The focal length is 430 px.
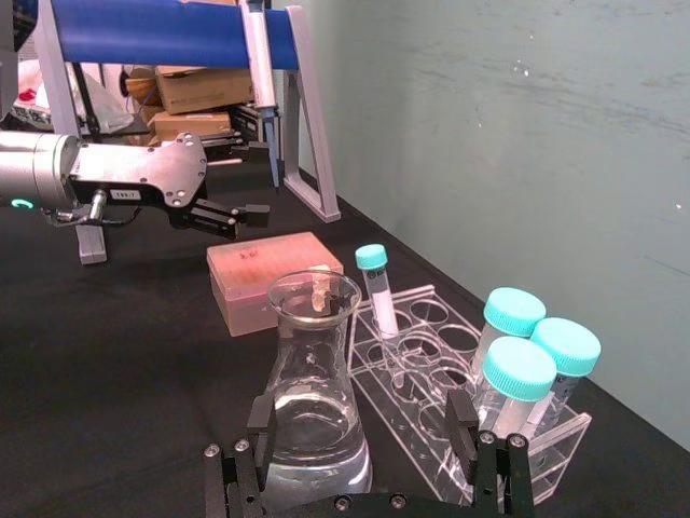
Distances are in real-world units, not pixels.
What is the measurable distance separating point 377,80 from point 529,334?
1043 mm

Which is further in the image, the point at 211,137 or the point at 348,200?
the point at 348,200

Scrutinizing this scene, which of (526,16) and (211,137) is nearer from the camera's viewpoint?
(211,137)

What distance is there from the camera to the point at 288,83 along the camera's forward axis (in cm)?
60.1

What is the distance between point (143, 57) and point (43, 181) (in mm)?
223

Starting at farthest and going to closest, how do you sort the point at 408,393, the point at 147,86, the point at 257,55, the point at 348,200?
the point at 147,86
the point at 348,200
the point at 257,55
the point at 408,393

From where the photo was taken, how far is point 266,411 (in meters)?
0.147

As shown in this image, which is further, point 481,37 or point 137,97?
point 137,97

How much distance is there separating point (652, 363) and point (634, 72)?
448mm

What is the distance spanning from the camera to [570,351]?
0.218 meters

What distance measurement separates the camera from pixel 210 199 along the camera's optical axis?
26.14 inches

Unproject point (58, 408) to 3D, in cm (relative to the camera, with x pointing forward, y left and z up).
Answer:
(30.9, 20.9, -10.9)

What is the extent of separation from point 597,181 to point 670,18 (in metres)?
0.231

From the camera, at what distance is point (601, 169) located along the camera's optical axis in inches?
26.74

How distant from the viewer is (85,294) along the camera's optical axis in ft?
1.403

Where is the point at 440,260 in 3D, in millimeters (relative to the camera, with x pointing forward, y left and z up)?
(1075, -246, 0)

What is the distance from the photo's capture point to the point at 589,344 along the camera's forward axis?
0.731ft

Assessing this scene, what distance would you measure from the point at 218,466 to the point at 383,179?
1.143 meters

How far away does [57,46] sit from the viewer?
1.355ft

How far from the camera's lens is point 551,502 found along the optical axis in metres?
0.275

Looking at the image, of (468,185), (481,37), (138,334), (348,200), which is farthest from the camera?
(348,200)

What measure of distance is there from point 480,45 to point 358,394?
0.768 metres

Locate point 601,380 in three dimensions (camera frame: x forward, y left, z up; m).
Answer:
(0.761, -0.466, -0.217)
